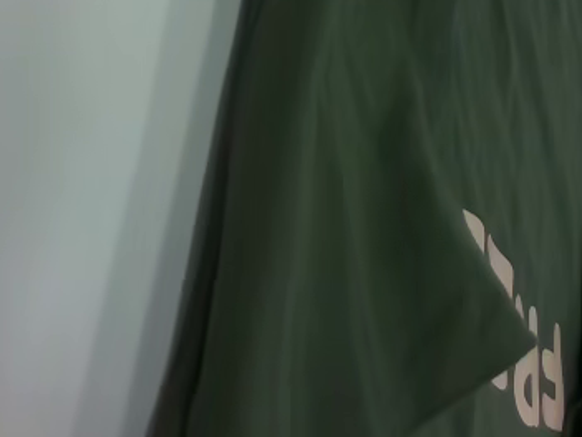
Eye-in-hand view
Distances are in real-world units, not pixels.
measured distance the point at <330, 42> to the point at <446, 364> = 9.1 centimeters
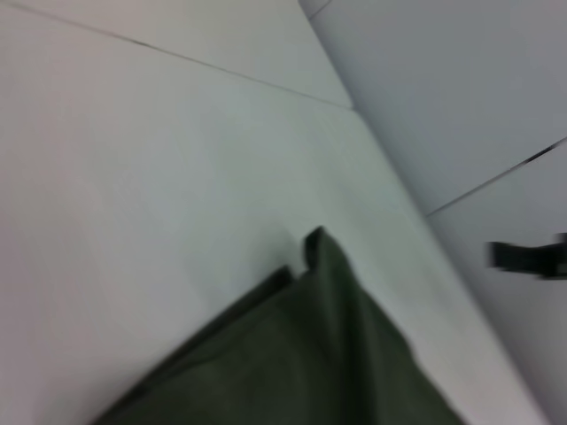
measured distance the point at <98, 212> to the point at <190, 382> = 11.2 centimeters
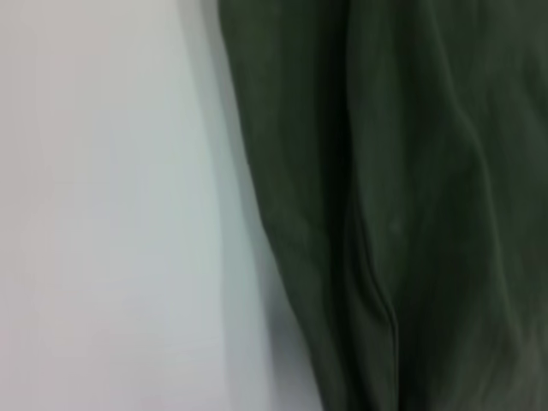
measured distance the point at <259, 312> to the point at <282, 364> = 2.4 centimeters
